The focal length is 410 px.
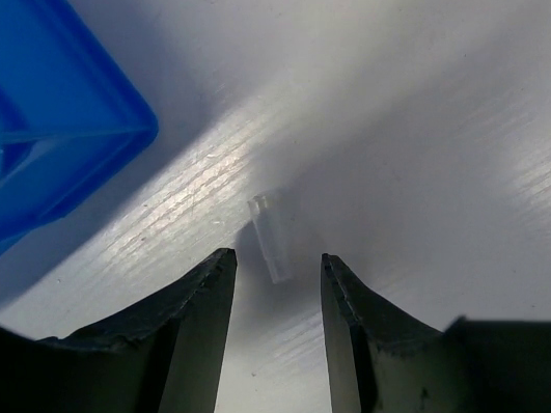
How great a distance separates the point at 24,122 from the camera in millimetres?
82

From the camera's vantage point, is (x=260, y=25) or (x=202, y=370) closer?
(x=202, y=370)

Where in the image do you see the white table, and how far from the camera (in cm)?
(458, 118), 14.0 cm

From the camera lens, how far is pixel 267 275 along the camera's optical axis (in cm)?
16.0

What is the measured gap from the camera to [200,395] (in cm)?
10.1

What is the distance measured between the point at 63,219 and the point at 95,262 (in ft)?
0.069

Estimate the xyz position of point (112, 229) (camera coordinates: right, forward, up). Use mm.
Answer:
(-65, 164, -9)

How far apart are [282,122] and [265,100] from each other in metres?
0.010

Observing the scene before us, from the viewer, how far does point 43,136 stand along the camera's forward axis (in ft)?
0.284

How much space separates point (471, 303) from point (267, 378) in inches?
3.46

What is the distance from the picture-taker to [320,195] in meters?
0.151

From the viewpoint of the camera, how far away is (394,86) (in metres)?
0.141

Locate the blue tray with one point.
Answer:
(53, 118)

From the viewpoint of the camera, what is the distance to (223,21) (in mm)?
144

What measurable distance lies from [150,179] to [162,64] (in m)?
0.042

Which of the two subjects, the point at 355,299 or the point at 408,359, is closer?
the point at 408,359

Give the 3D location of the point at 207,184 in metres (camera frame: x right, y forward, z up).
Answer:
(-0.026, 0.155, 0.008)

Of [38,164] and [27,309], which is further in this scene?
[27,309]

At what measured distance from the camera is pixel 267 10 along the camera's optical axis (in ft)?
0.463
